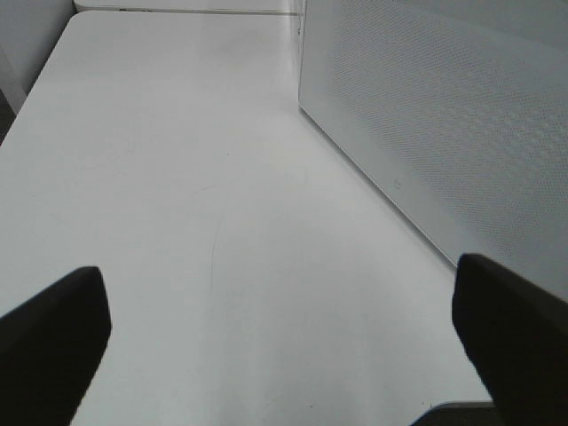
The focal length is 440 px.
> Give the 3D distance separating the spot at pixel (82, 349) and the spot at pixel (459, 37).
11.6 inches
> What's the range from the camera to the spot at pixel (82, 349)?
4.2 inches
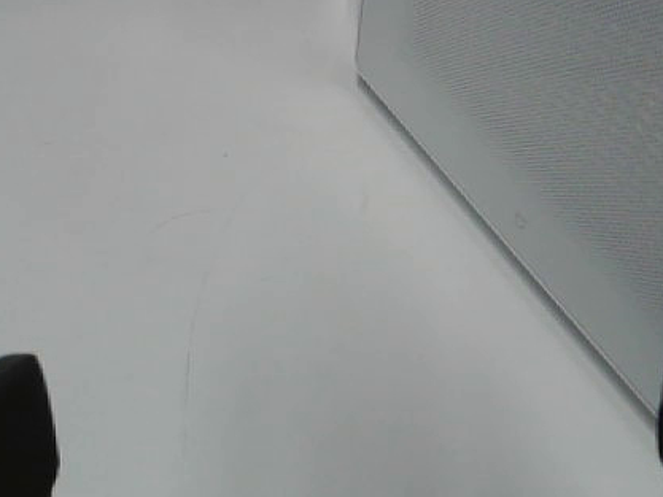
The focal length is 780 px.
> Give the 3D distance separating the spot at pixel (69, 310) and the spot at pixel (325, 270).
5.3 inches
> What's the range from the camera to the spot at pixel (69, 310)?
16.3 inches
